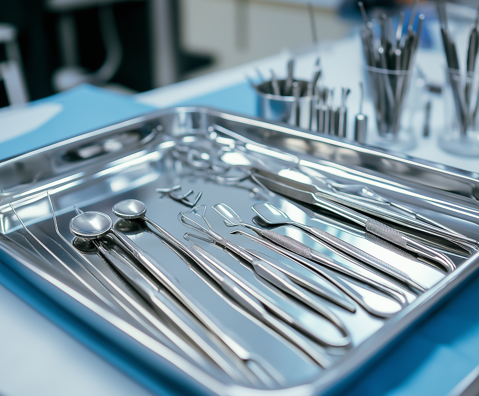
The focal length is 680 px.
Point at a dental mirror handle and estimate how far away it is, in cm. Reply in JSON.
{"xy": [168, 282], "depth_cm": 38.8}
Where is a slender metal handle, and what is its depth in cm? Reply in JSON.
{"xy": [333, 277], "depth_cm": 39.7}
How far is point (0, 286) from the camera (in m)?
0.41
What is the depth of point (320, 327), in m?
0.37
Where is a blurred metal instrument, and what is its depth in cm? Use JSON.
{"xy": [353, 216], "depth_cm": 44.8}
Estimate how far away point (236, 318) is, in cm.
37.7
